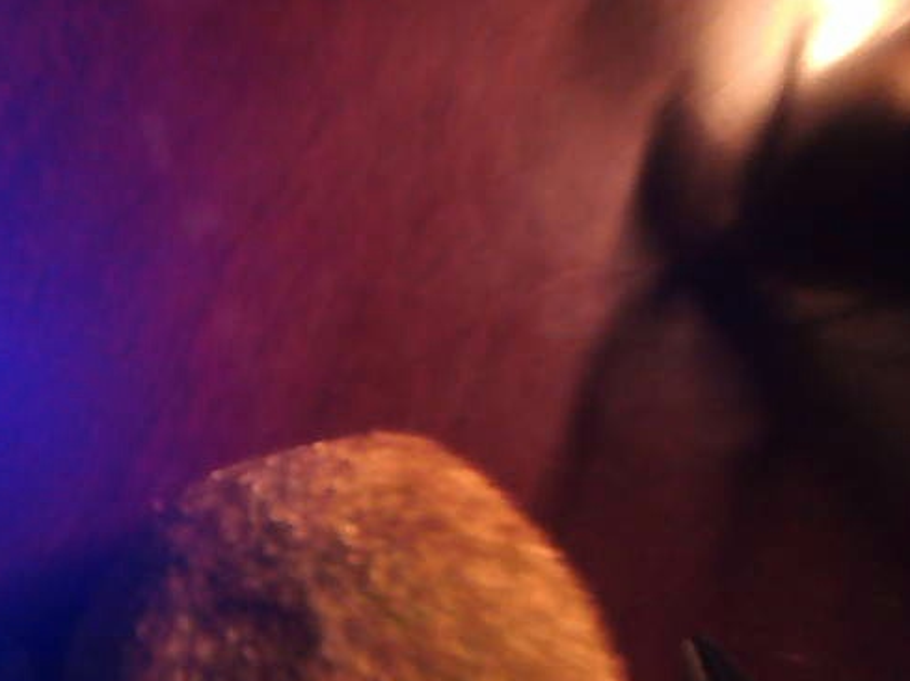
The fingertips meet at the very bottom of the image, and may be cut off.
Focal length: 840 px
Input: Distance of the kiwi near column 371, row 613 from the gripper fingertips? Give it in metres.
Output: 0.005m.
